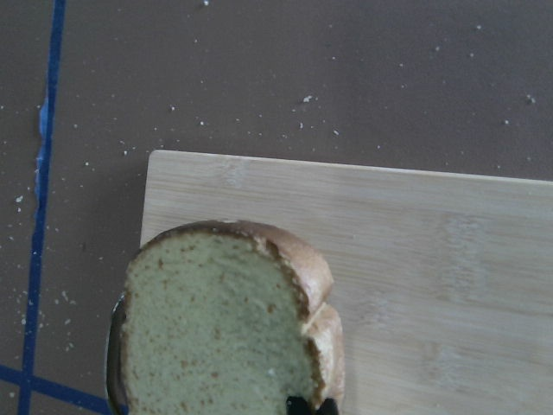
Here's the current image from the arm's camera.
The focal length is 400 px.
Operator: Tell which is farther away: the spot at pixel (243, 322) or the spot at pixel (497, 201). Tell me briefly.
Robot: Probably the spot at pixel (497, 201).
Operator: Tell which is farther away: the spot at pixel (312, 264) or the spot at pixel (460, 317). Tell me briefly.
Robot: Probably the spot at pixel (460, 317).
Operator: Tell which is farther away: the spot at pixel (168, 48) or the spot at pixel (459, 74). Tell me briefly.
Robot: Probably the spot at pixel (168, 48).
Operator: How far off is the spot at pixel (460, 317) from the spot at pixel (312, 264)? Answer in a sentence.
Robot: They're about 0.075 meters apart.
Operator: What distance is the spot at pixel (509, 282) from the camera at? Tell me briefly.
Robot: About 0.167 meters from the camera.
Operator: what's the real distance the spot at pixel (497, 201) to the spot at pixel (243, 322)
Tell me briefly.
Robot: About 0.117 meters apart.
